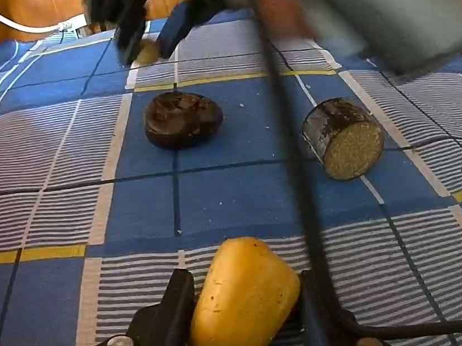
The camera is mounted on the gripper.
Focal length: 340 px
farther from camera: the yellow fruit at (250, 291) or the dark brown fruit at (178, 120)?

The dark brown fruit

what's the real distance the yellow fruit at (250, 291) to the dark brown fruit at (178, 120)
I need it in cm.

11.6cm

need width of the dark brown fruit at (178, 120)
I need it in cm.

4.4cm

